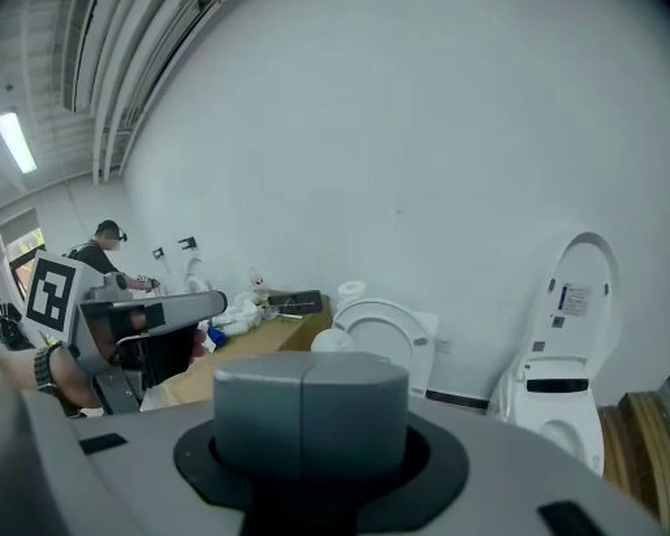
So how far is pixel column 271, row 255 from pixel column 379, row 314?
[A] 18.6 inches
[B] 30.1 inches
[B] 30.1 inches
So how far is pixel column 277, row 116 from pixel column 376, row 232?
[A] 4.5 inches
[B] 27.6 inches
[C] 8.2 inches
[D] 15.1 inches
[B] 27.6 inches
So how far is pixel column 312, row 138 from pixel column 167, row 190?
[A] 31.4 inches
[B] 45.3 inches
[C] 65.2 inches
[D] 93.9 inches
[C] 65.2 inches
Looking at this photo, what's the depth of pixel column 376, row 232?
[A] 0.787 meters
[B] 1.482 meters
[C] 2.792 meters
[A] 0.787 meters
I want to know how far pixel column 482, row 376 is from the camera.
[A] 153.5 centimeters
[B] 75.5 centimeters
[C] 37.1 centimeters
[B] 75.5 centimeters
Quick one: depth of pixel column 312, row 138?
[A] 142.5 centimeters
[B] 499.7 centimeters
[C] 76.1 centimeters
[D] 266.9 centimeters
[C] 76.1 centimeters
